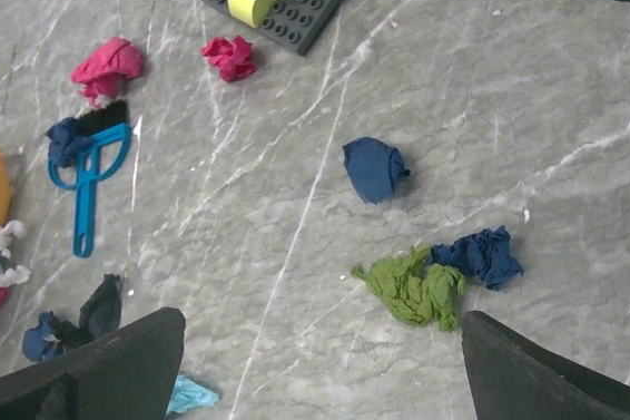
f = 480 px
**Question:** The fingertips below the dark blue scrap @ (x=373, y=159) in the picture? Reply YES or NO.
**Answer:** YES.

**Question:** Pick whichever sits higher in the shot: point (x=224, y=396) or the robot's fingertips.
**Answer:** The robot's fingertips.

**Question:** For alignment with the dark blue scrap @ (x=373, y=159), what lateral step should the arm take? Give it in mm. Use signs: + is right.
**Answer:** +29

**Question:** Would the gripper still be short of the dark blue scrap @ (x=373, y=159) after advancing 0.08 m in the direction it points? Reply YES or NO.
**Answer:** YES.

